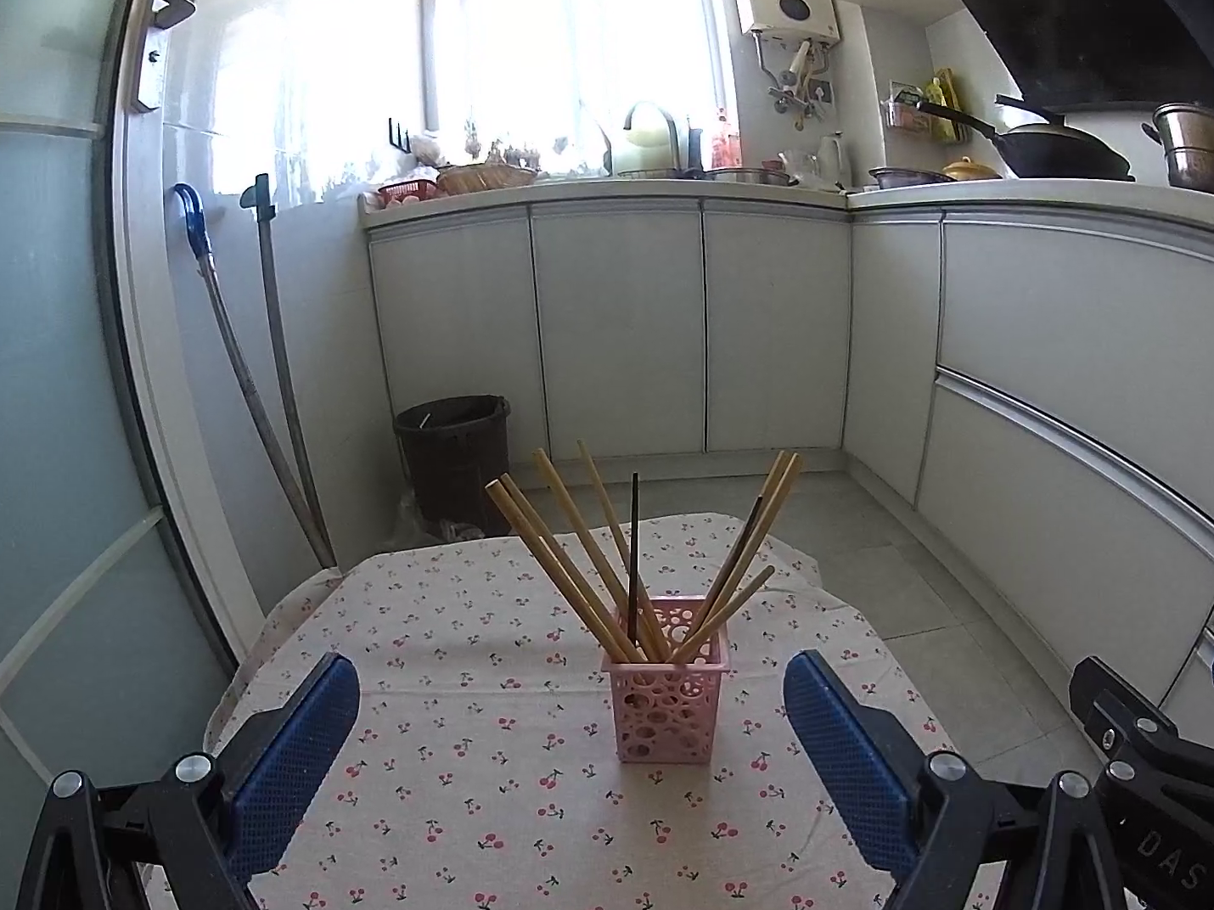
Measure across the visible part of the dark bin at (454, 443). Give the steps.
Actual size ≈ 21.6 cm
Opposite edges: (407, 467), (508, 467)
Apparent size = 508 - 407 = 101 px
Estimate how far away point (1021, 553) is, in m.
0.638
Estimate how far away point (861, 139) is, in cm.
120.1
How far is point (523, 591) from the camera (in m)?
0.542
